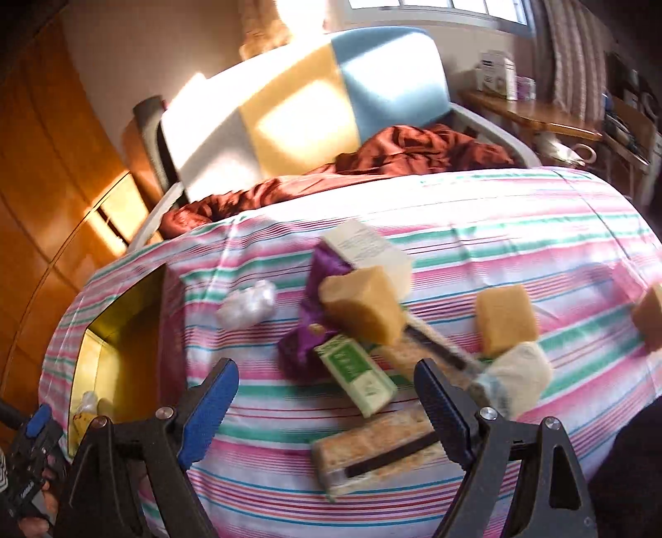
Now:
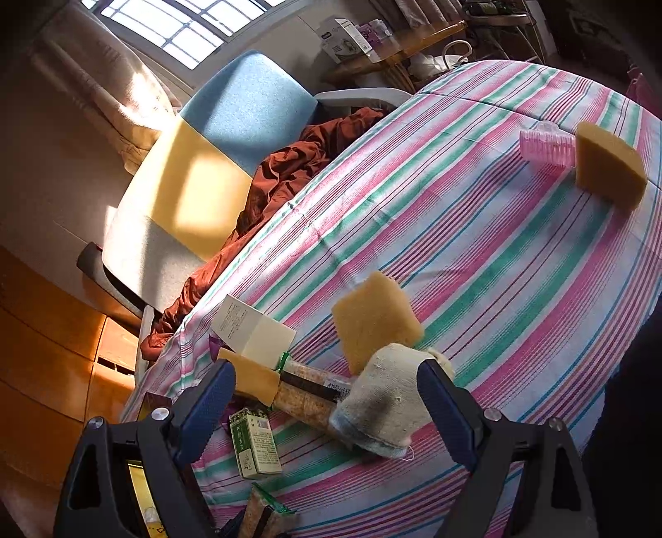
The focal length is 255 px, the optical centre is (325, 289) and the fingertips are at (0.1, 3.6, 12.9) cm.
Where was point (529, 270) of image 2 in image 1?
[594, 345]
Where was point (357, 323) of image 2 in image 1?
[503, 316]
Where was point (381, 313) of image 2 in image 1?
[523, 316]
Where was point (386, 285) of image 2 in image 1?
[528, 299]
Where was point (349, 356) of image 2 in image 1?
[487, 337]
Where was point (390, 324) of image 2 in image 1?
[527, 329]
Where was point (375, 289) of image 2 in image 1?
[520, 297]
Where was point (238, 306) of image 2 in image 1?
[375, 235]
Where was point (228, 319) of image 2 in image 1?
[356, 241]
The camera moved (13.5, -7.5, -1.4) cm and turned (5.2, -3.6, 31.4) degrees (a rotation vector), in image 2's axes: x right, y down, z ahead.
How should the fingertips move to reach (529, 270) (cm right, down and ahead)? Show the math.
Same point in image 1: (594, 345)
Lens distortion: too large to triangulate
Depth ≈ 14.6 cm
Right of the camera ≈ 15.4 cm
Down from the camera ≈ -1.4 cm
Offset = (right, down, depth) - fingertips = (15.4, -1.4, 14.6) - (0.1, 3.6, 12.9) = (15.3, -5.0, 1.7) cm
Between the fingers? no
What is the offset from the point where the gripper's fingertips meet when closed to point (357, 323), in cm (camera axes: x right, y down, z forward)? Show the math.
Same point in image 1: (503, 316)
Lens distortion: too large to triangulate
Depth ≈ 18.6 cm
Right of the camera = (x - centre x) * depth / focal length = (357 - 325) * 18.6 / 255 = 2.3 cm
Down from the camera = (y - centre y) * depth / focal length = (323 - 289) * 18.6 / 255 = 2.5 cm
Offset = (right, down, depth) - fingertips = (2.3, 2.5, 18.6) - (0.1, 3.6, 12.9) = (2.2, -1.1, 5.7) cm
Between the fingers? no
